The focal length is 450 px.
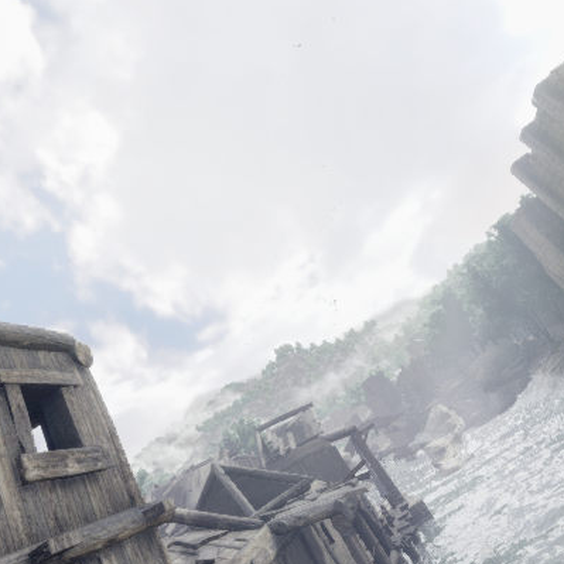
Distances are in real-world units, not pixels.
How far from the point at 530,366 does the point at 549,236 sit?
78.8ft

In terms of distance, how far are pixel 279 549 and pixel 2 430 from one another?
12.0 meters

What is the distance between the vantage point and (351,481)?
57.5 ft

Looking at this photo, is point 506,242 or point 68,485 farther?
point 506,242

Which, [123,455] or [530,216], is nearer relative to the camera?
[123,455]

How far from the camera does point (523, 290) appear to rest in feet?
151

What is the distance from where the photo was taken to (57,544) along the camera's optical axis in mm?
4681

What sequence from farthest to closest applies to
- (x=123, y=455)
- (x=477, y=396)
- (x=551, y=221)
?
(x=477, y=396) → (x=551, y=221) → (x=123, y=455)

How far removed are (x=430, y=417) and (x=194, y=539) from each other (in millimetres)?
49969

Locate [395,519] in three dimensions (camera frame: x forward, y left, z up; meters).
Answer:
(23.43, -5.18, -10.85)

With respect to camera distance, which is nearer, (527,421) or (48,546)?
(48,546)

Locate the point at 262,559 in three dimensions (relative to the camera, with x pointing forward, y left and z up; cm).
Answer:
(1375, 63, -751)

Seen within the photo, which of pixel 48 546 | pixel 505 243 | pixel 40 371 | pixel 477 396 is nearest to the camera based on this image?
pixel 48 546

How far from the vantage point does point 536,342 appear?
5686 centimetres

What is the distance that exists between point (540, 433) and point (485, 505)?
8.39 m

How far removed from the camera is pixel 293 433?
35.8 meters

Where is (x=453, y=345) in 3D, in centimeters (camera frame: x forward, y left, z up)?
(7175, -2538, -878)

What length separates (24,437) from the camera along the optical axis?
547 centimetres

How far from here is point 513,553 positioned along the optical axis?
65.5ft

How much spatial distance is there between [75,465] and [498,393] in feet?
193

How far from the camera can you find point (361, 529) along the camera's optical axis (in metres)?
17.1

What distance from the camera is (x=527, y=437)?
111ft

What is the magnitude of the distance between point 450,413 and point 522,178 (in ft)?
108
